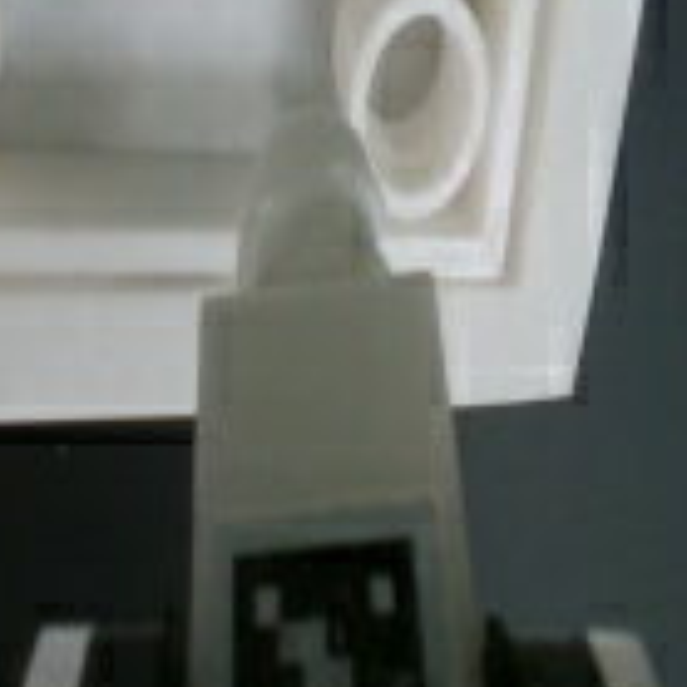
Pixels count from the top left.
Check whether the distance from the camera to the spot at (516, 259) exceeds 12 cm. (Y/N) Y.
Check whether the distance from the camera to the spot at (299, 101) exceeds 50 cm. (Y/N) N.
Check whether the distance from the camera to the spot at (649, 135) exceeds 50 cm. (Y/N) N.
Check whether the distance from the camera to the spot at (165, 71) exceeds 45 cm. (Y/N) N.
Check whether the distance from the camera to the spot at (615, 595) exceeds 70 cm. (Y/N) N.
